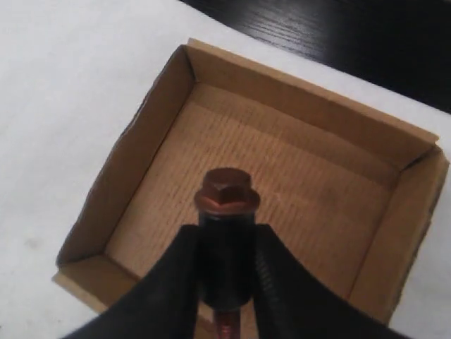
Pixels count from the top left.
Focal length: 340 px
Prompt: Please check if the bolt at pixel 226,193's width goes beyond 0.031 m. (yes/no)
Response: no

